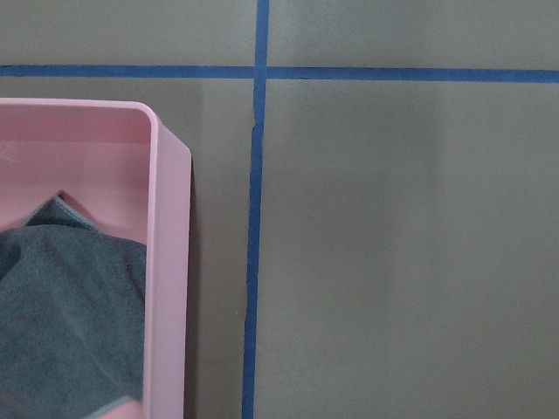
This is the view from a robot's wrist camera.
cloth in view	Yes
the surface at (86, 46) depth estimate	350 mm
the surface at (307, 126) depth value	338 mm
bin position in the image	(169, 261)
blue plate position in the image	Not found
